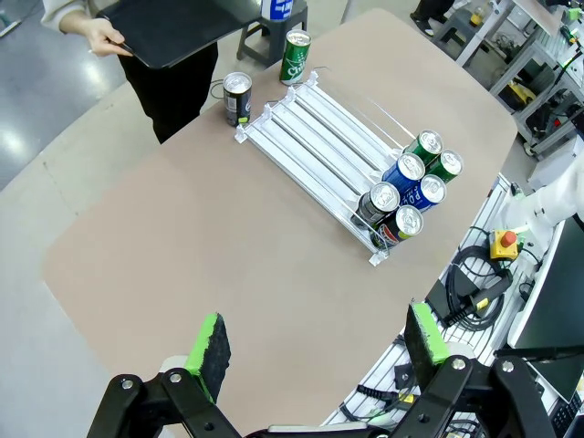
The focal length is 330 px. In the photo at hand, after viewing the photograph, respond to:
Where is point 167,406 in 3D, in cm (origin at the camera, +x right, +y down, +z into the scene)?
(-4.0, 6.0, 9.1)

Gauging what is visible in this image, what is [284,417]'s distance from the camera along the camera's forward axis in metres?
0.512

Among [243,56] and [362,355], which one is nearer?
[362,355]

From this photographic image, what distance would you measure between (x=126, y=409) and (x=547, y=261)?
3.657 ft

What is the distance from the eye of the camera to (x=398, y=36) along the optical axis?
0.850 m

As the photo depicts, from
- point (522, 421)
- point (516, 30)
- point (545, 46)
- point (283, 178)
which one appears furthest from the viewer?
point (516, 30)

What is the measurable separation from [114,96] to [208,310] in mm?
1645

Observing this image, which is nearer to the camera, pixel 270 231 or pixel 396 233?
pixel 396 233

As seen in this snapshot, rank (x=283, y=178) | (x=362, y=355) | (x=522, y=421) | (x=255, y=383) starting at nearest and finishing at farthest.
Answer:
1. (x=522, y=421)
2. (x=255, y=383)
3. (x=362, y=355)
4. (x=283, y=178)

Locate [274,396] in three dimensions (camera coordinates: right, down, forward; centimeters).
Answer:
(-3.0, 30.3, 52.2)

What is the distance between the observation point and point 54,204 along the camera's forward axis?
1387mm

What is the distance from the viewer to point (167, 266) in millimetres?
561

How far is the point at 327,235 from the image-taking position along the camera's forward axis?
0.624 m

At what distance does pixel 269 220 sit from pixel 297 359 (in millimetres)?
260

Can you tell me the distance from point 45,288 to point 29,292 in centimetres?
10.5

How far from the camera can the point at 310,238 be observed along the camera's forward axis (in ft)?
2.025

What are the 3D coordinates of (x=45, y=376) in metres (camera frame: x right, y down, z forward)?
(-1.177, 0.737, 1.142)

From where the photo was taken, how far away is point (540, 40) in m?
1.472

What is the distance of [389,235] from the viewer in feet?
1.817

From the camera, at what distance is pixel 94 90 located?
5.314 ft

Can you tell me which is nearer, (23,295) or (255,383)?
(255,383)

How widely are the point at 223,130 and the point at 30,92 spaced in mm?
1919

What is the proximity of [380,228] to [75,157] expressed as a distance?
1.637 metres
